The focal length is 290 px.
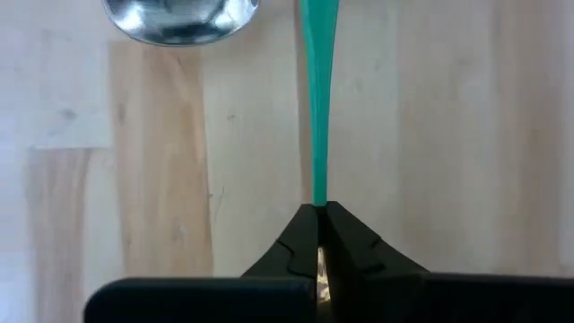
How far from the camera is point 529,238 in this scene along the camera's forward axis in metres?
0.14

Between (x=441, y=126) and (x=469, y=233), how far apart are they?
53 millimetres

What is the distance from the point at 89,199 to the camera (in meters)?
0.13

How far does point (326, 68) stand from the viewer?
108 millimetres

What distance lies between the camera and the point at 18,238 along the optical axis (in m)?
0.13

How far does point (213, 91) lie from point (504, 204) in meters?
0.15

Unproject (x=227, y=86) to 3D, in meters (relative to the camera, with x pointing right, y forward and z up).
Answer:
(-0.028, 0.131, 0.035)

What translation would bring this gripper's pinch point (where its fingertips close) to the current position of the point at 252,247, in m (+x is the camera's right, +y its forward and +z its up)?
(-0.027, 0.026, -0.020)

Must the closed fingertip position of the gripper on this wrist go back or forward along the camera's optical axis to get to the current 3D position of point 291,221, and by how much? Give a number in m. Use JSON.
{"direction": "back", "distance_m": 0.021}

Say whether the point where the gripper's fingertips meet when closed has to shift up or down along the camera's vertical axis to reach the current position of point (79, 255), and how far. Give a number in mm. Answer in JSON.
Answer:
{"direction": "down", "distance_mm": 24}

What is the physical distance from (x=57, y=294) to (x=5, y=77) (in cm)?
10.3

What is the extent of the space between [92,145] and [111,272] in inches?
2.36

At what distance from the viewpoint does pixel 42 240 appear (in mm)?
134

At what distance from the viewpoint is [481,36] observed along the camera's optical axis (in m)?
0.13

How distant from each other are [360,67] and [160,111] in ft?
0.30

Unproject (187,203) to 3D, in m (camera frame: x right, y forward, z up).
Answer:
(-0.047, 0.134, -0.018)

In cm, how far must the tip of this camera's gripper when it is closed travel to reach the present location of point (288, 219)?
2.8

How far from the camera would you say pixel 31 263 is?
0.443 ft

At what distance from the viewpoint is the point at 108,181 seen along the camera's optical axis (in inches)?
5.24

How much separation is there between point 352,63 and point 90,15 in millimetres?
120

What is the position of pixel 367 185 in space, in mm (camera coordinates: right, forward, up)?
(36, 134, -10)

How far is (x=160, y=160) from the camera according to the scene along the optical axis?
13.3 cm
